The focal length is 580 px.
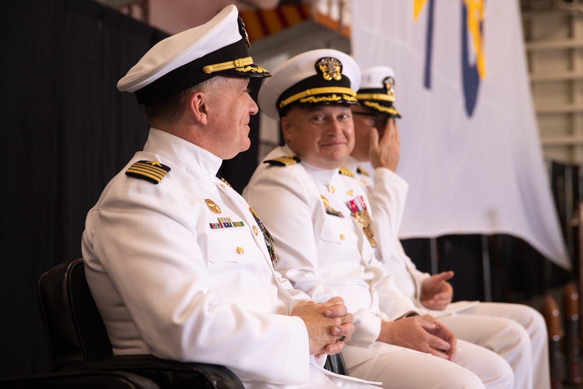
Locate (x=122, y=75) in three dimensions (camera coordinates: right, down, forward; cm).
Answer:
(-68, -48, 235)

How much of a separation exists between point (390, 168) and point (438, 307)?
0.59 m

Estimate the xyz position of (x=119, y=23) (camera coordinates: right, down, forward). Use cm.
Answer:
(-69, -69, 235)

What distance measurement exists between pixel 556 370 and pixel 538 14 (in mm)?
10110

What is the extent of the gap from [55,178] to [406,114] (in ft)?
5.65

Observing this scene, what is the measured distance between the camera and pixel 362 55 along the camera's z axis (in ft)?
8.48

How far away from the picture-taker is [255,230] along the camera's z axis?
1423mm

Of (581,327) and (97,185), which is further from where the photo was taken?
(581,327)

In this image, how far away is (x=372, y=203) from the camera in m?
2.22

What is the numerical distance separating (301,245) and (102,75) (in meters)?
1.14

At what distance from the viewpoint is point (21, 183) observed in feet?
6.65

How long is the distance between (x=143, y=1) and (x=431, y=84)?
204 centimetres

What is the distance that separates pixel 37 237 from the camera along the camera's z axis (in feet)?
6.85

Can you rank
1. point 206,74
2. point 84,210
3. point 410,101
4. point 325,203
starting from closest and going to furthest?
point 206,74
point 325,203
point 84,210
point 410,101

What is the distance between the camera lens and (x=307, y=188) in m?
1.84

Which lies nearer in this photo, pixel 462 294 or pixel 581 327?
pixel 581 327

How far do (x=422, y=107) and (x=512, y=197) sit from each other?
174 centimetres

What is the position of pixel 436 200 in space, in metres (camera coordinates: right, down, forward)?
(0.81, 0.03, 3.27)

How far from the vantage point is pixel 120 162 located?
7.86ft

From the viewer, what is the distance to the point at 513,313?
98.6 inches

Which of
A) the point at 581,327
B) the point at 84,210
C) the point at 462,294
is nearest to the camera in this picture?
the point at 84,210

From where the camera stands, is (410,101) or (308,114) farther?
(410,101)

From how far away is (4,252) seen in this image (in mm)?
1995
